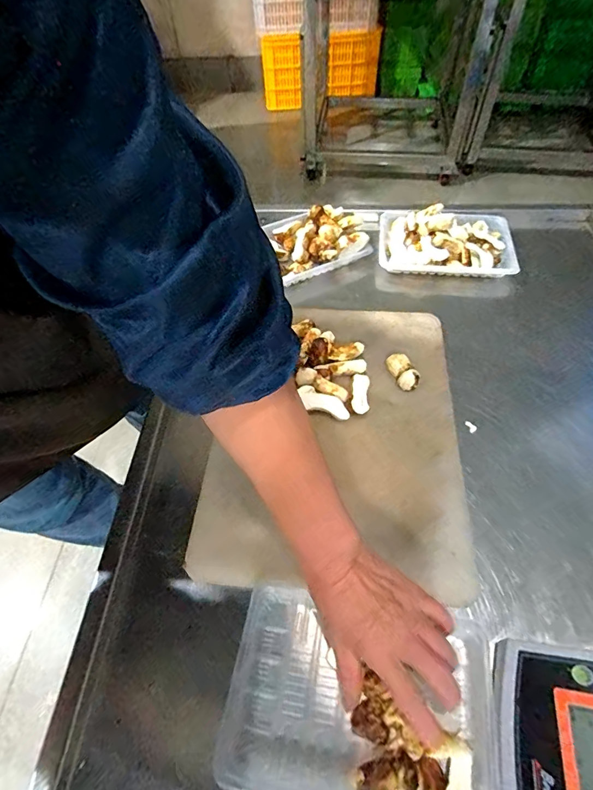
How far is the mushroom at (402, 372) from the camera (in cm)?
52.2
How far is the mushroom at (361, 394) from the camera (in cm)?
50.5
